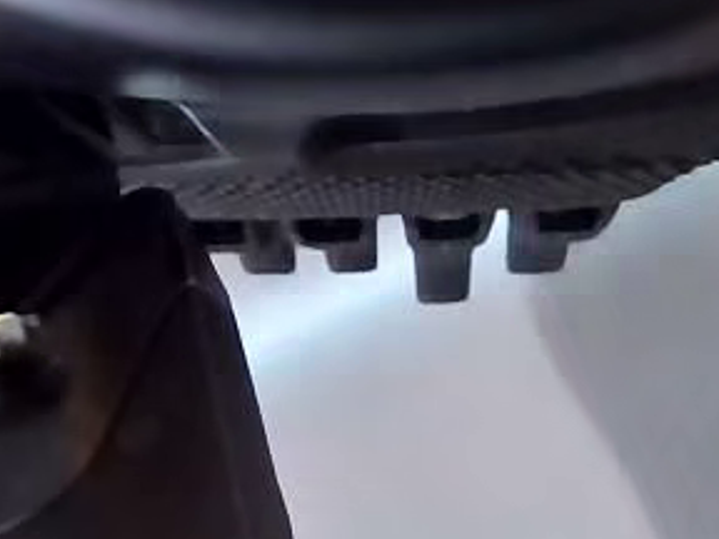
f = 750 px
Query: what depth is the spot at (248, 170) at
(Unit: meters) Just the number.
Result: 0.077
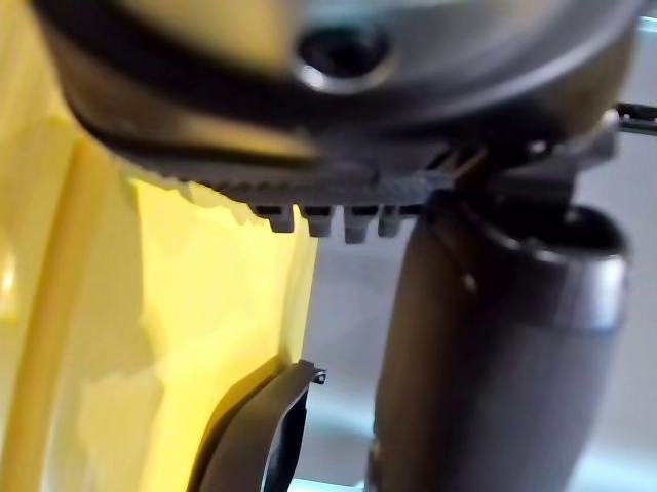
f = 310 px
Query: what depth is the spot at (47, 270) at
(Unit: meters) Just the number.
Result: 0.076
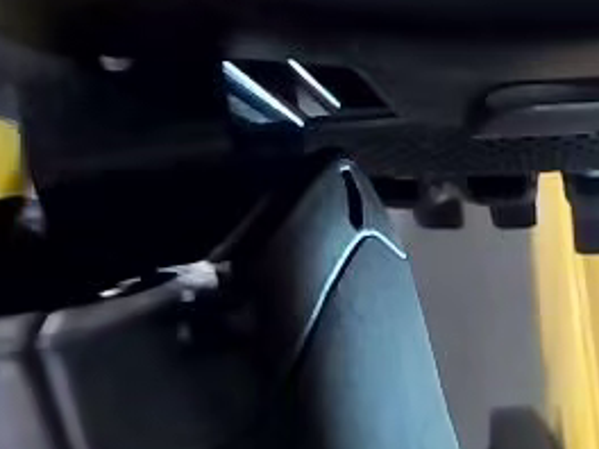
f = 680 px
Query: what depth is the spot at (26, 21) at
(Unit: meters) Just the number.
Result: 0.066
